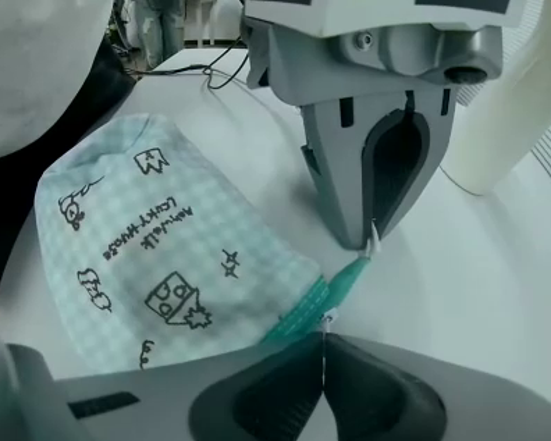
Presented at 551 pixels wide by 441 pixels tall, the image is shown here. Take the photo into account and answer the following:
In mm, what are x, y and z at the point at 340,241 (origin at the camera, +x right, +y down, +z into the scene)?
(48, 16, 152)

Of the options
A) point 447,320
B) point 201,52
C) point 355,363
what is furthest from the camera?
point 201,52

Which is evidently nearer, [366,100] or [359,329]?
[366,100]

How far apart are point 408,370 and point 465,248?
0.170 meters

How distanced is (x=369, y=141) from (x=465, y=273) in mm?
157

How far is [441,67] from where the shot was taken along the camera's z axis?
0.054 metres

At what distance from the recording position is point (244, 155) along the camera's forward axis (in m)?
0.202

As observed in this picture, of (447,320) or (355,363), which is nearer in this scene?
(355,363)

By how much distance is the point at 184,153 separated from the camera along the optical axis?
0.126m

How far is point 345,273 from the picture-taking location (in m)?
0.134

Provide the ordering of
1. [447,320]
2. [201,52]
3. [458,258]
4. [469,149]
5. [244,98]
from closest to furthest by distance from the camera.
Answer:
[447,320] → [458,258] → [469,149] → [244,98] → [201,52]

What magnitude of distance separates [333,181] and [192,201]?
0.076 metres

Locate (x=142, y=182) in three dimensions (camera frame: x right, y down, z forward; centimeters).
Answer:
(-6.9, -1.9, 10.5)

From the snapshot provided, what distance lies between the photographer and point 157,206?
4.19 inches

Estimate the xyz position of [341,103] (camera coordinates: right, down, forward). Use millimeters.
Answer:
(25, -50, 79)

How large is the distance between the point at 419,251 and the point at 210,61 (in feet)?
1.424

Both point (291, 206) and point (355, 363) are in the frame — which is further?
point (291, 206)

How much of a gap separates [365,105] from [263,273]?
9.7 centimetres

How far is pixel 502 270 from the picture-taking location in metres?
0.133

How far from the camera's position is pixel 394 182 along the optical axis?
116mm

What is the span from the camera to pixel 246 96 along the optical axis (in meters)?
0.266

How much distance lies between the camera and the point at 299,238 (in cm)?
15.4

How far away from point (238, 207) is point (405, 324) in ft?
0.450
